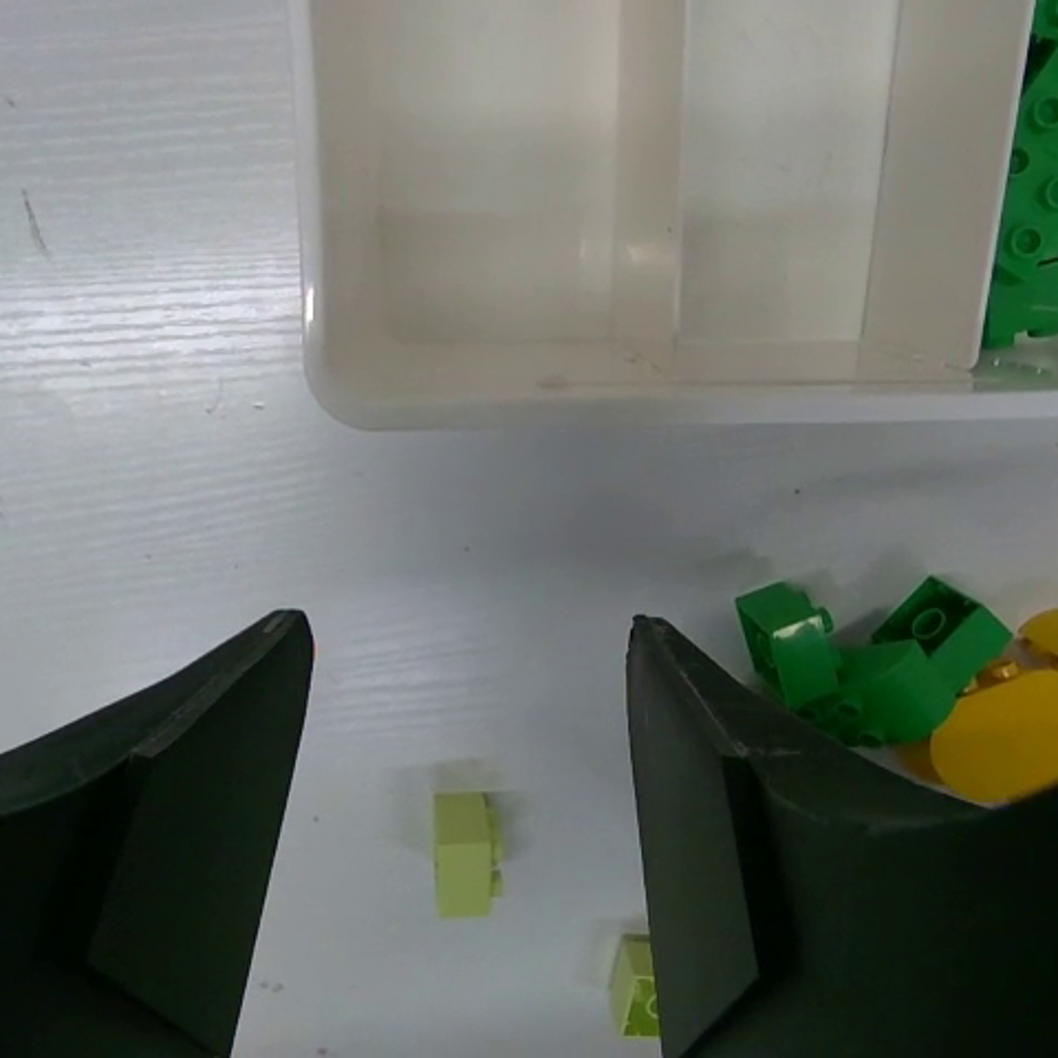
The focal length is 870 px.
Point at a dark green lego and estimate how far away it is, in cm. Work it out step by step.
Location: (962, 638)
Endpoints: (928, 657), (969, 597)
Span in pixels = √((969 - 928)² + (657 - 597)²) = 73 px
Real span ≈ 2.6 cm
Depth = focal length × real span / span in pixels = 870 × 2.6 / 73 = 31.0 cm
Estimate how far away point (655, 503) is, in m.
0.305
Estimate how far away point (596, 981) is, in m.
0.365
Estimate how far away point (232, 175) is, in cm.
26.1
